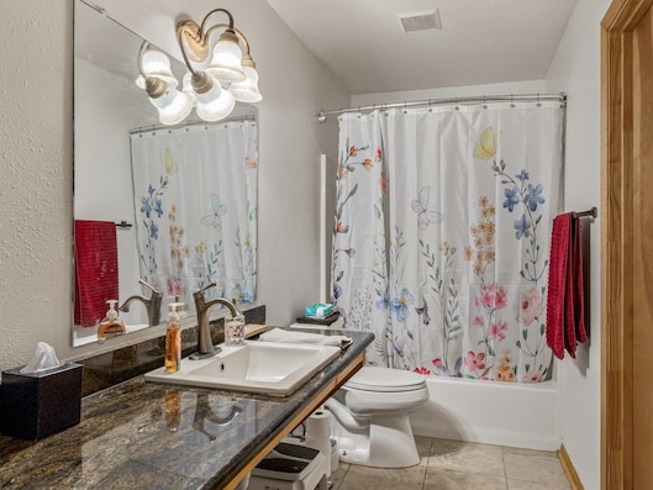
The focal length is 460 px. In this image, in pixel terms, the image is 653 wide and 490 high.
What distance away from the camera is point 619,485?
5.35ft

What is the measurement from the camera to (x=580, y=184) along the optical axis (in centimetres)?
218

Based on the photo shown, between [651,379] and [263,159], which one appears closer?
[651,379]

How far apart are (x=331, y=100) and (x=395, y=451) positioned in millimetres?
2349

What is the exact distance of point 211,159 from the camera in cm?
192

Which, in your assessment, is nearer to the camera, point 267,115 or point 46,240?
point 46,240

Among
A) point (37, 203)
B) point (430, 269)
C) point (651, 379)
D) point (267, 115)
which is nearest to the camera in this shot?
point (37, 203)

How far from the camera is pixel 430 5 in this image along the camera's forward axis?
2.35 meters

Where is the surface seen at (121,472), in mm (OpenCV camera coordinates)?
(-369, 409, 841)

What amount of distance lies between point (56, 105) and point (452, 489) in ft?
7.57

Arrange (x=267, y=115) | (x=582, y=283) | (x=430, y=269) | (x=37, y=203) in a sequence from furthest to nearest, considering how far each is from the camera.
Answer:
(x=430, y=269)
(x=267, y=115)
(x=582, y=283)
(x=37, y=203)

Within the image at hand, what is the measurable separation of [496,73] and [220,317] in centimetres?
264

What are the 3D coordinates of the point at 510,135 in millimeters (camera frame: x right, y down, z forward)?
(1092, -652, 2699)

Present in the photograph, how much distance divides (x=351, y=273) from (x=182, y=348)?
57.7 inches

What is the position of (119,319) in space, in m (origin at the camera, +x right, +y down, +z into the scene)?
(-0.63, 0.23, 1.43)

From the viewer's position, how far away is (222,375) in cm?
160

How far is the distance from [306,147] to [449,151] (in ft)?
2.90

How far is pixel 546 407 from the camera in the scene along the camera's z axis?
268cm

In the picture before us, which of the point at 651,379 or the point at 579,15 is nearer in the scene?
the point at 651,379

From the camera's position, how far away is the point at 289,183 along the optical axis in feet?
8.69

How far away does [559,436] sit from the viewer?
8.64ft

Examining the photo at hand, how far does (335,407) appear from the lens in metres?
2.69

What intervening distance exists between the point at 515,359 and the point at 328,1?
2259mm
